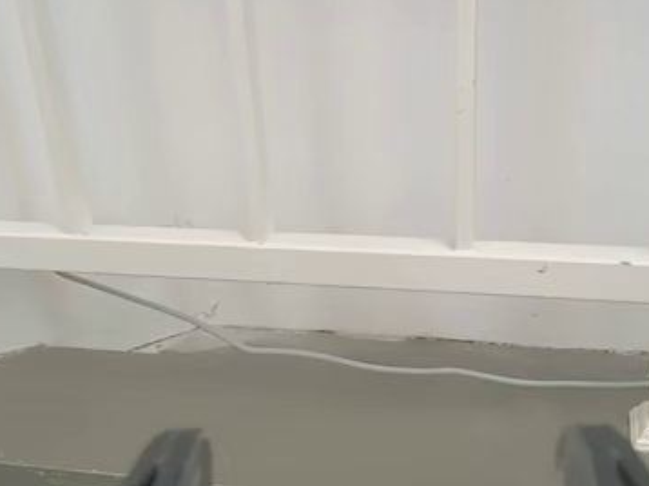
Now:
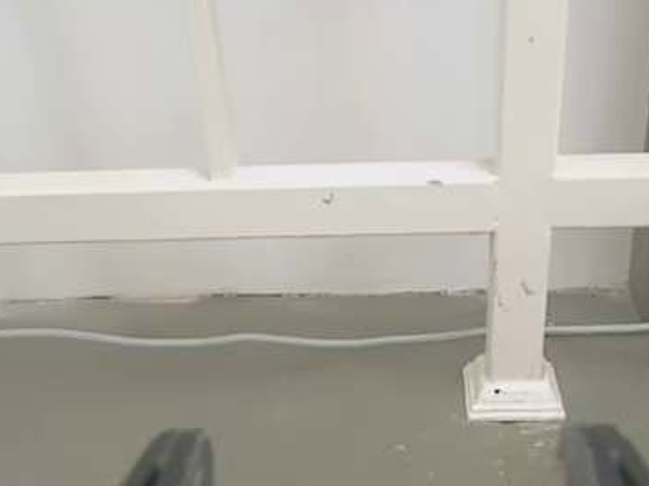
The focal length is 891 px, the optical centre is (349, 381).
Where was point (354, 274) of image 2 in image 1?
[539, 330]
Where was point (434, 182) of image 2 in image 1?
[625, 262]
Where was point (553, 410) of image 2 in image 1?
out of view
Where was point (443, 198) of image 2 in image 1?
[631, 275]
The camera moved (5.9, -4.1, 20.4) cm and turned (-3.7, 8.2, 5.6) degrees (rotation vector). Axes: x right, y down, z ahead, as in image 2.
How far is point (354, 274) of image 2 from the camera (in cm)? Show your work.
Same point in image 1: (539, 330)
Lens distortion: small
Corrected for the turn = (539, 330) rotated by (3.7, -8.2, -5.6) degrees = (401, 262)
Shift in x = 401 − 354 = 47 px
Pixels from centre = 401 − 349 = 52 px
Depth = (focal length × move right − pixels from centre × move ahead) ÷ shift = (891 × 5.9 − 52 × 20.4) ÷ 47 = (5256.9 − 1060.8) ÷ 47 = 4196.1 ÷ 47 = 89.3 cm
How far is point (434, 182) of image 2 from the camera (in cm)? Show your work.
Same point in image 1: (625, 262)
Lens distortion: small
Corrected for the turn = (625, 262) rotated by (3.7, -8.2, -5.6) degrees = (478, 188)
Shift in x = 478 − 434 = 44 px
Pixels from centre = 478 − 349 = 129 px
Depth = (focal length × move right − pixels from centre × move ahead) ÷ shift = (891 × 5.9 − 129 × 20.4) ÷ 44 = (5256.9 − 2631.6) ÷ 44 = 2625.3 ÷ 44 = 59.7 cm
